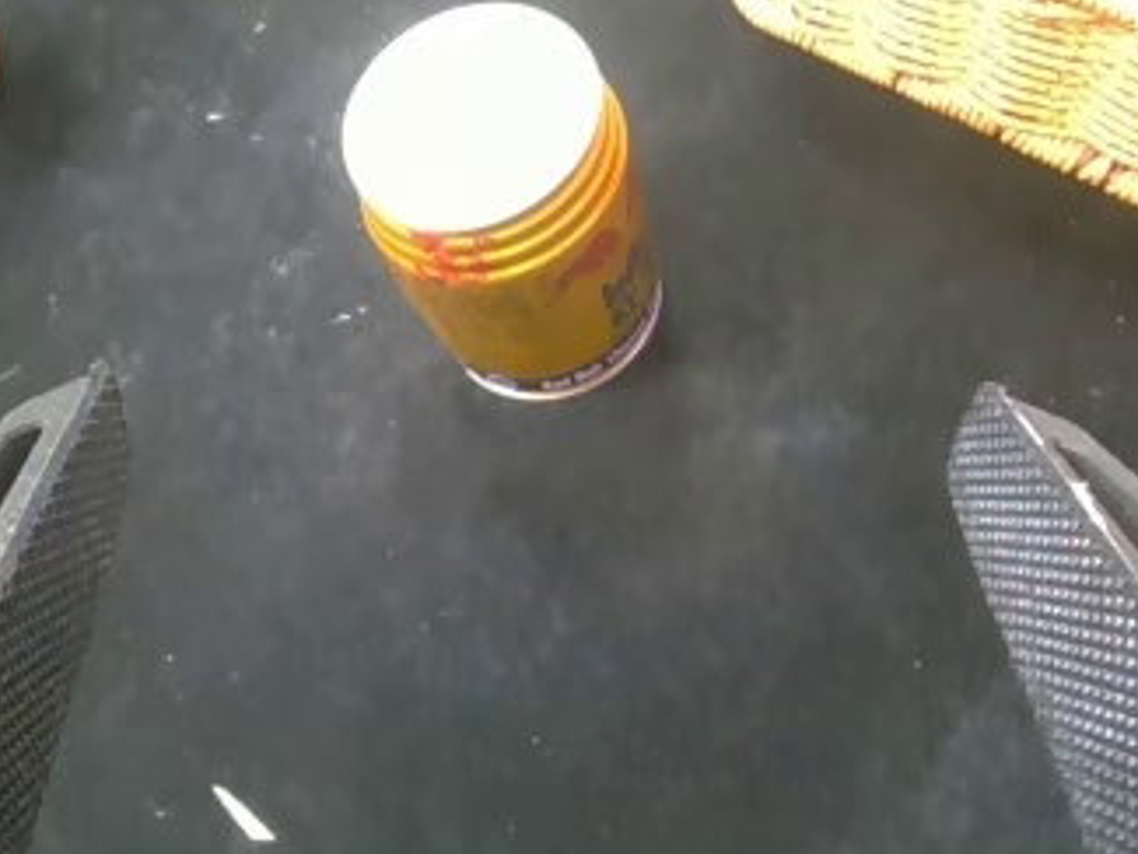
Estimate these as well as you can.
- grip width for the can at (488, 134): 6.1 cm.
- the can at (488, 134) depth: 25.0 cm.
- the can at (488, 134) length: 10.5 cm.
